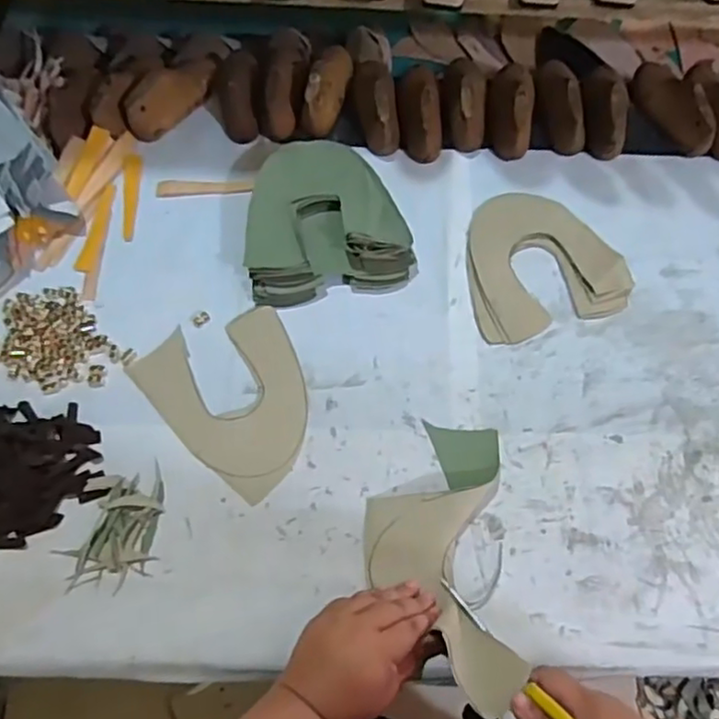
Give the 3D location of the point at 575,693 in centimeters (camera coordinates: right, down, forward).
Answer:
(16.6, 25.7, 48.0)

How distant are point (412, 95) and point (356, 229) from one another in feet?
0.625

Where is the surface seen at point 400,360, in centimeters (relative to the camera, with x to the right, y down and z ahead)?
(4.3, 0.3, 66.7)

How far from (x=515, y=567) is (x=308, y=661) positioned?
201 mm

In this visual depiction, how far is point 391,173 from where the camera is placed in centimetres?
76.8

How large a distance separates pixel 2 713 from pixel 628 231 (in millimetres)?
1388

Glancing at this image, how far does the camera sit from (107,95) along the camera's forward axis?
77.3 centimetres

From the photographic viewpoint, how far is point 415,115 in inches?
29.69

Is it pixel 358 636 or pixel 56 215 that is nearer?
pixel 358 636

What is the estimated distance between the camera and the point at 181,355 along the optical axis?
680 millimetres

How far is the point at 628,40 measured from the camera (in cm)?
103.5

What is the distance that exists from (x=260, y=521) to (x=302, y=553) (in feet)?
0.163

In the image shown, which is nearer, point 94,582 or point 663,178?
point 94,582

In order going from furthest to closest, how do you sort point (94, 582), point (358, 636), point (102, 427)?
1. point (102, 427)
2. point (94, 582)
3. point (358, 636)

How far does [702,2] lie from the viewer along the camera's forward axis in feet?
2.340

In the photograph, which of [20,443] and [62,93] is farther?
[62,93]

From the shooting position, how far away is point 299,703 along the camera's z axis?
472mm

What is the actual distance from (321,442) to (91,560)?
0.761 feet

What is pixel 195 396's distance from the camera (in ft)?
2.155

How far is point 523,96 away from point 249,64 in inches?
13.60

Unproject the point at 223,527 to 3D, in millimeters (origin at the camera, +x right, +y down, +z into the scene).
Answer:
(-124, 155, 594)

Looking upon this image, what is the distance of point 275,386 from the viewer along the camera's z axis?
2.155 ft

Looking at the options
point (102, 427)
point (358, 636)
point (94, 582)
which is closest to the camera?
point (358, 636)
